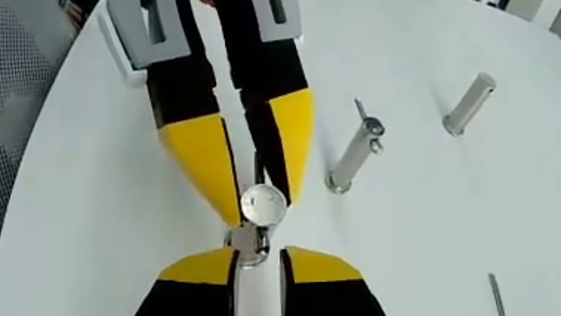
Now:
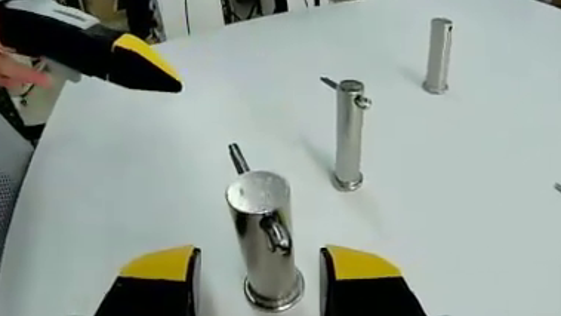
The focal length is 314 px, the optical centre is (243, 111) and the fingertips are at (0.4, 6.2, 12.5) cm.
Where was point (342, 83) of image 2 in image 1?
[368, 119]
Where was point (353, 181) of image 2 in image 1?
[341, 187]
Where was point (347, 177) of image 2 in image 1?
[338, 181]
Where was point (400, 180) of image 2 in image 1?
[378, 203]
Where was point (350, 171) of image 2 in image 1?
[343, 178]
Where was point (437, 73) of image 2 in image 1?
[461, 116]
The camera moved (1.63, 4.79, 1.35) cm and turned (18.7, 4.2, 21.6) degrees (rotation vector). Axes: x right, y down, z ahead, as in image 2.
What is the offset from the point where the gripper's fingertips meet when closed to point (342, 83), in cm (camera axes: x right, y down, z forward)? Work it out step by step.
Same point in image 1: (368, 119)
Lens distortion: small
Without the rotation = (368, 119) rotated by (-18.7, -4.2, -21.6) degrees = (360, 177)
Parallax in y = 177 - 83 = 94 px
Pixels from centre = 177 - 111 = 66 px
Depth = (focal length * move down - pixels from centre * move ahead) / parallax = (314 * 4.79 - 66 * 1.35) / 94 = (1504.06 - 89.1) / 94 = 1414.96 / 94 = 15.1 cm
Right of the camera ~ 4.9 cm
Down from the camera ~ -1.4 cm
From the fingertips = (right, down, depth) - fingertips = (4.9, -1.4, 15.1) - (0.4, 6.2, 12.5) = (4.5, -7.6, 2.6) cm
Between the fingers? no
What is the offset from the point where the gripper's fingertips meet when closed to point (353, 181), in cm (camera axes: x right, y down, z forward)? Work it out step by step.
Same point in image 1: (341, 187)
Lens distortion: small
Without the rotation = (341, 187) rotated by (-18.7, -4.2, -21.6) degrees = (370, 259)
Parallax in y = 259 - 181 = 78 px
Pixels from centre = 259 - 111 = 148 px
Depth = (focal length * move down - pixels from centre * move ahead) / parallax = (314 * 4.79 - 148 * 1.35) / 78 = (1504.06 - 199.8) / 78 = 1304.26 / 78 = 16.7 cm
Right of the camera ~ 6.2 cm
Down from the camera ~ 4.0 cm
From the fingertips = (right, down, depth) - fingertips = (6.2, 4.0, 16.7) - (0.4, 6.2, 12.5) = (5.8, -2.2, 4.2) cm
Between the fingers? no
